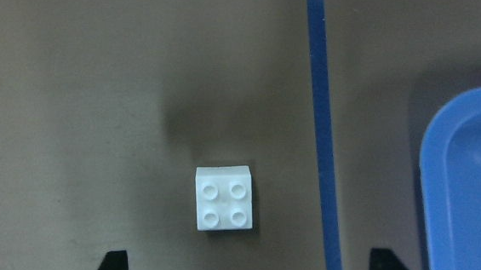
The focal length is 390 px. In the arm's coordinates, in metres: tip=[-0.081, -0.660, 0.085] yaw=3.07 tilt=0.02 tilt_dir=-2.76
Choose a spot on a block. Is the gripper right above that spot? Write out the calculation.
Block: at (225, 198)
Going straight down, the gripper lands at: (240, 200)
Offset right in the image ≈ -0.008 m
Offset up in the image ≈ 0.001 m
Image right, in the arm's axes = (cos(yaw), sin(yaw)) = (cos(3.07), sin(3.07)) = (-0.997, 0.072)
Image up, in the arm's axes = (-sin(yaw), cos(yaw)) = (-0.072, -0.997)
Move = offset right × image right + offset up × image up = -0.008 × (-0.997, 0.072) + 0.001 × (-0.072, -0.997) = (0.008, -0.002) m
Goal = tip + move = (-0.081, -0.660) + (0.008, -0.002) = (-0.073, -0.662) m
Length of the move = √(0.008² + (-0.002)²) = 0.008 m
Lined up (within 0.02 m)? 0.008 < 0.02, so yes
